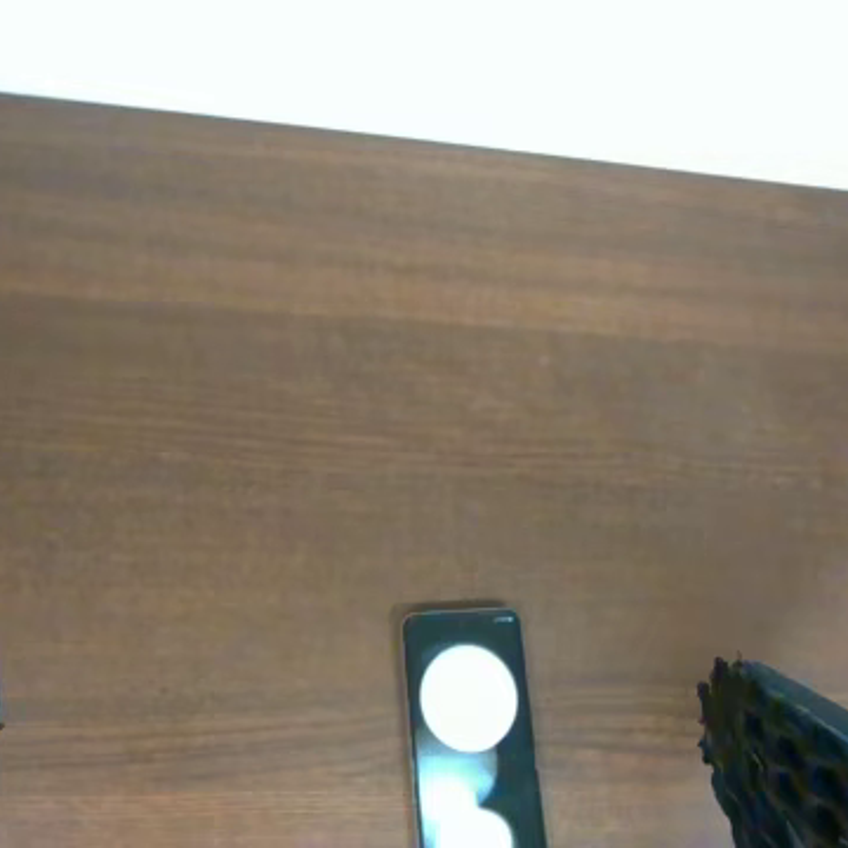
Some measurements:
How far ahead of the fingertips is the phone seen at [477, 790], measured along the gripper's pointing direction?
(1) 8.5 inches
(2) 1.7 inches
(3) 2.9 inches
(4) 5.0 inches
1
how far up or down should you move the gripper, in its own frame, to line up on the phone?
(1) down by 11.4 inches
(2) up by 11.4 inches
1
distance left right from fingers to the phone?
(1) left by 2.4 inches
(2) right by 2.4 inches
2
